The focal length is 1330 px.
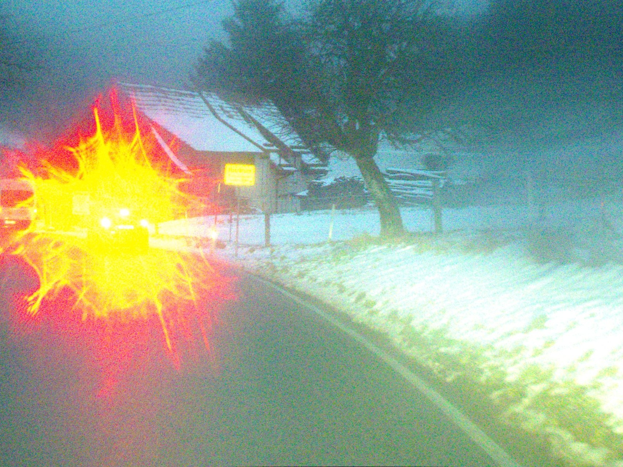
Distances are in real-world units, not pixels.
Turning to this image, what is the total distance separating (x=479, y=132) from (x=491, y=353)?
775 inches

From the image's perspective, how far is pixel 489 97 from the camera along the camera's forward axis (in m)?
30.4

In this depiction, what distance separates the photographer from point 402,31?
27.6 metres

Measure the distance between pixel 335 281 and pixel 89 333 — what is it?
8592 mm

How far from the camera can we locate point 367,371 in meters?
12.5

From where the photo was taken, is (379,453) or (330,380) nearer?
(379,453)

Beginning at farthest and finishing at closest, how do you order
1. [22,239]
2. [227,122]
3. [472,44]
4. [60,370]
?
1. [22,239]
2. [227,122]
3. [472,44]
4. [60,370]

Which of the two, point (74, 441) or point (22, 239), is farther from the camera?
point (22, 239)

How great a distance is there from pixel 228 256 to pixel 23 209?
2579 centimetres

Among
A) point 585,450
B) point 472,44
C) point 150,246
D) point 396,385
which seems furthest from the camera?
point 150,246

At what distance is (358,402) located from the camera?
1086cm

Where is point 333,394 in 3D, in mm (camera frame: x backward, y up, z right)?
(-11204, -1345, 188)

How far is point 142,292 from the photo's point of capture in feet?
82.6

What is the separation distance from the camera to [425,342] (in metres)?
14.4

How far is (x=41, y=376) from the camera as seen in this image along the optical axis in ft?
41.4

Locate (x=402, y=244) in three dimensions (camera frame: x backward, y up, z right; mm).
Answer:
(-28431, -231, 1949)

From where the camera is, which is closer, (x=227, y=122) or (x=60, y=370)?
(x=60, y=370)

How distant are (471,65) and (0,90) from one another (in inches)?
873

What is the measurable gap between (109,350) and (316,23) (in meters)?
14.1

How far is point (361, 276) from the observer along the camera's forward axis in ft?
77.5

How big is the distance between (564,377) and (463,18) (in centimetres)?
1877

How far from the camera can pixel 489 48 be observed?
27.9 metres

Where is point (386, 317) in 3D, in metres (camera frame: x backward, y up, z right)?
(-17.87, -1.12, 1.00)
